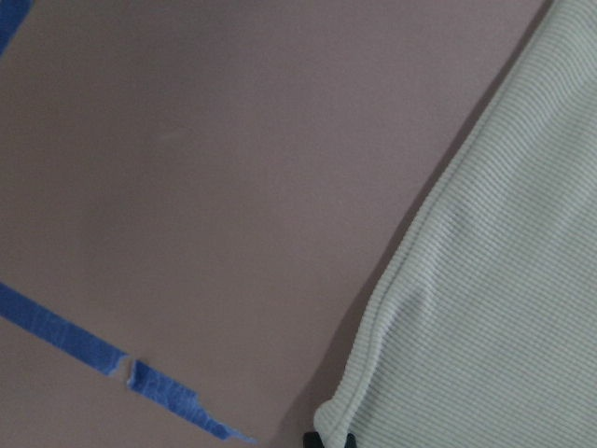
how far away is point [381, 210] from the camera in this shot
That's 6.2 inches.
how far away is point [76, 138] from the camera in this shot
That's 6.0 inches.
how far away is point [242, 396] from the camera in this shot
That's 6.2 inches.
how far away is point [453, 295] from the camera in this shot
That's 6.4 inches.
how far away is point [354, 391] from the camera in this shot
That's 6.2 inches.
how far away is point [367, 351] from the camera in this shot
That's 6.2 inches.
